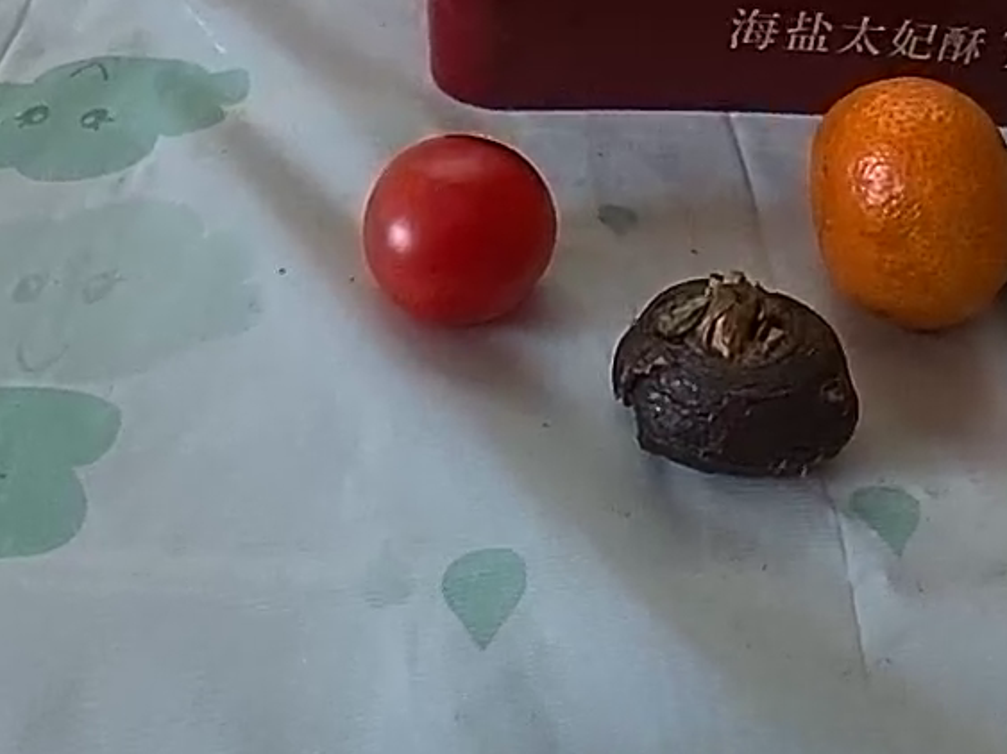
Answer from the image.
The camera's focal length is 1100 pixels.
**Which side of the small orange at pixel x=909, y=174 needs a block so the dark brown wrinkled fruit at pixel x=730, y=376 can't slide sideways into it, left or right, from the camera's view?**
left

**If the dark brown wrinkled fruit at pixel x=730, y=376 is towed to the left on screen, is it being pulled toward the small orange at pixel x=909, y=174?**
no

